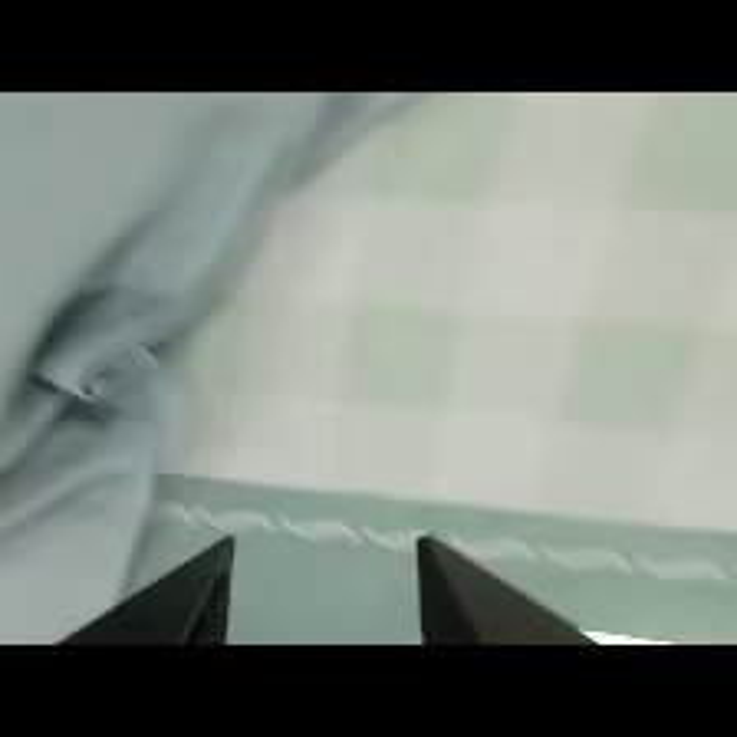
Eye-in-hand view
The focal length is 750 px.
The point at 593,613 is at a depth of 31.3 centimetres.
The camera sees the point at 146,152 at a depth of 28.3 centimetres.
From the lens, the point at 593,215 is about 25.4 centimetres away.
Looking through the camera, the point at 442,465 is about 30.1 centimetres away.
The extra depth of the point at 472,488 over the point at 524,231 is 4.1 centimetres.
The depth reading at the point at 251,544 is 33.4 centimetres.
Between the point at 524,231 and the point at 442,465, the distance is 9.6 centimetres.
